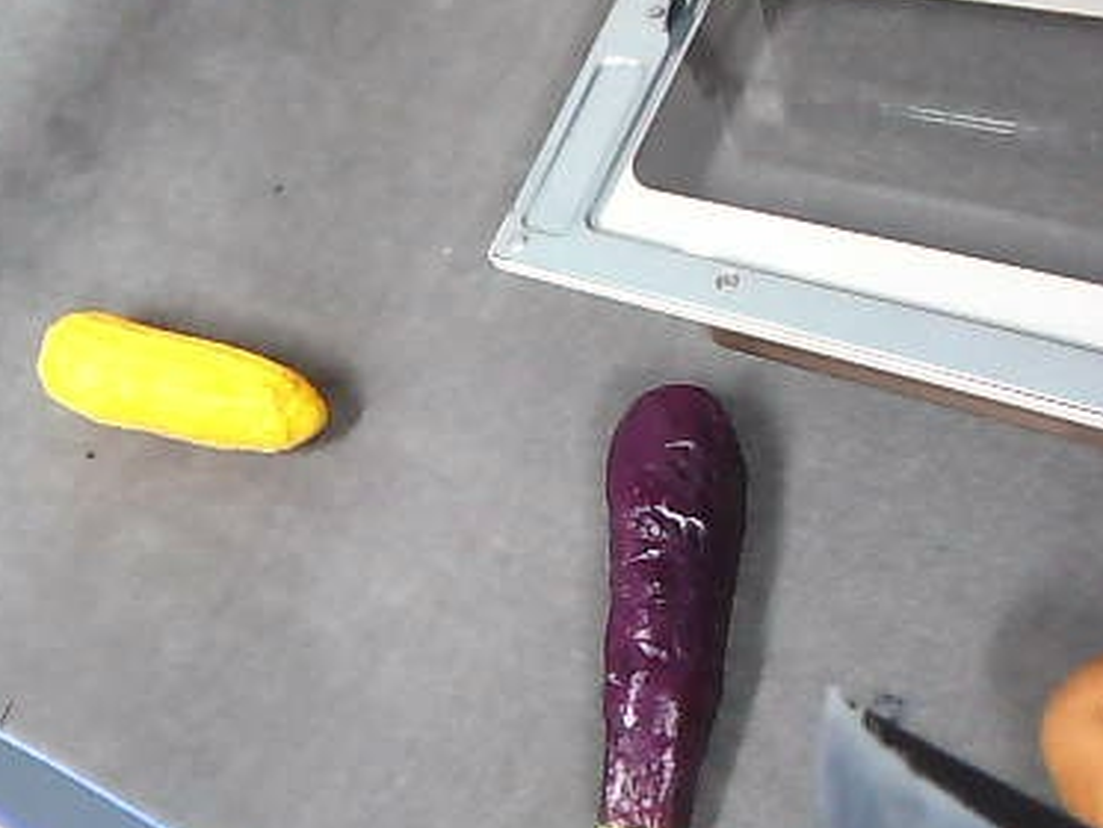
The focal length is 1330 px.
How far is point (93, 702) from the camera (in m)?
0.526
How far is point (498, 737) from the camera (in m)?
0.454
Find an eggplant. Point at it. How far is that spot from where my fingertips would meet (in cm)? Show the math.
Where the fingertips would meet: at (380, 735), depth ~ 13.4 cm
Eggplant: at (675, 465), depth ~ 41.9 cm
Ahead = object depth - fingertip depth = 41.9 - 13.4 = 28.5 cm
Right of the fingertips ~ 9.3 cm
Down from the fingertips ~ -3.0 cm
Straight-line distance = sqrt(ahead**2 + right**2 + down**2) = sqrt(28.5**2 + 9.3**2 + (-3.0)**2) = 30.1 cm
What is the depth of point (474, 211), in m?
0.529
